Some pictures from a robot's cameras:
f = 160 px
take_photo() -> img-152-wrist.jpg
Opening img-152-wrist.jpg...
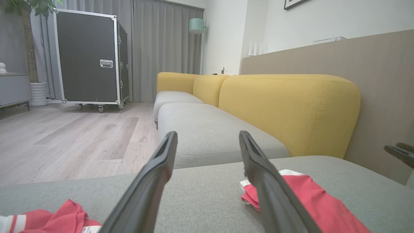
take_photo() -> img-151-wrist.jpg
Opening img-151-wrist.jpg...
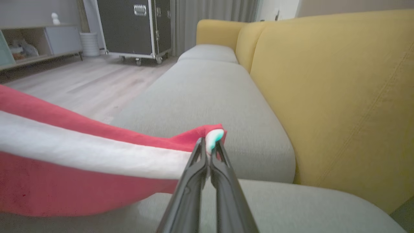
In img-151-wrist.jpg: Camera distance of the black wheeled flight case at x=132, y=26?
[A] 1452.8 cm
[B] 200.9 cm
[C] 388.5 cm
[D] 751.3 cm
B
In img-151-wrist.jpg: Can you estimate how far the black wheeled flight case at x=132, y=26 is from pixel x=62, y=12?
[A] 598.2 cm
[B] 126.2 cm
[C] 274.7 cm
B
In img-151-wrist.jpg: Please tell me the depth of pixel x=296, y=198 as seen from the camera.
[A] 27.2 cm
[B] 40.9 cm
A
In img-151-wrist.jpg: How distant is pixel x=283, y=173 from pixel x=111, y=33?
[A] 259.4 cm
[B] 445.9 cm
A
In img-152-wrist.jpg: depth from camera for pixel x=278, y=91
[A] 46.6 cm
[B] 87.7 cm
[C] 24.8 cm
B
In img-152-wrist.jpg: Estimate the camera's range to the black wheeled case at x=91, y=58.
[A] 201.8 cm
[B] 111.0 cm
A
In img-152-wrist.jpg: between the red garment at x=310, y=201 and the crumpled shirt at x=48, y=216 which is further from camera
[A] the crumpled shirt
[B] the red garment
B
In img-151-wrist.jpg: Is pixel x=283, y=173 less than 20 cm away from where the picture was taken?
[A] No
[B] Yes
A
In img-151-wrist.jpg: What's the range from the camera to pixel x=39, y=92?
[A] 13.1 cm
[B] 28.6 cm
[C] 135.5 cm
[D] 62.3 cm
C
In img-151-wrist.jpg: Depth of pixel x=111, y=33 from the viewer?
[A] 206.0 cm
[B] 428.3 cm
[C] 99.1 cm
A
